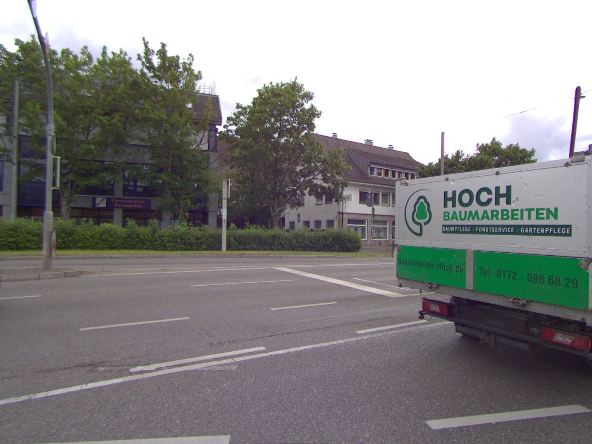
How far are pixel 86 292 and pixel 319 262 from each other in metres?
8.53

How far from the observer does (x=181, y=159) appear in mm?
26180

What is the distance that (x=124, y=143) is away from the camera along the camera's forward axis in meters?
28.4

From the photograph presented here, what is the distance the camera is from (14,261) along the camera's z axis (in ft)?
18.5

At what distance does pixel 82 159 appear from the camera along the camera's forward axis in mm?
25649

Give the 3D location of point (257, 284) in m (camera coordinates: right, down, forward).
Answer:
(-0.97, 1.50, 9.12)

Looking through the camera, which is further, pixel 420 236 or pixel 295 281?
pixel 295 281

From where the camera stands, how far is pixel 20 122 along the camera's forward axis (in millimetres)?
24703

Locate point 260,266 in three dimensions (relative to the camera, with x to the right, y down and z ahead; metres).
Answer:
(-1.24, 1.50, 12.89)

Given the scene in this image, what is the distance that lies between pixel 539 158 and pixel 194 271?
10.4 m

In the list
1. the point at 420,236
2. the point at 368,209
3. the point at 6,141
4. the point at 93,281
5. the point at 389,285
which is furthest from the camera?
the point at 6,141

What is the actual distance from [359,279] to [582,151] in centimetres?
228

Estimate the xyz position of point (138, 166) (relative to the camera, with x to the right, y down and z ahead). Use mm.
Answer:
(-13232, -4467, 30759)

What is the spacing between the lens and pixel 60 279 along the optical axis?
9665 mm

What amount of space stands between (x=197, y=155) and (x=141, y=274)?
1761cm

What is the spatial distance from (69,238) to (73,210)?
14.3 m

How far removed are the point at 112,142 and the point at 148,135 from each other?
2734 mm

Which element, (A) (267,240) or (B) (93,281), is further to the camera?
(A) (267,240)

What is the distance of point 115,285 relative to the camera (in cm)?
862

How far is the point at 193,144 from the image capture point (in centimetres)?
3258

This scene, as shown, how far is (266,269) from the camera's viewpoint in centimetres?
1187

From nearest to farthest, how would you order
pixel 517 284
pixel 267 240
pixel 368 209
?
1. pixel 517 284
2. pixel 368 209
3. pixel 267 240

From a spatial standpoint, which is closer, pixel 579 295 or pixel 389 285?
pixel 579 295
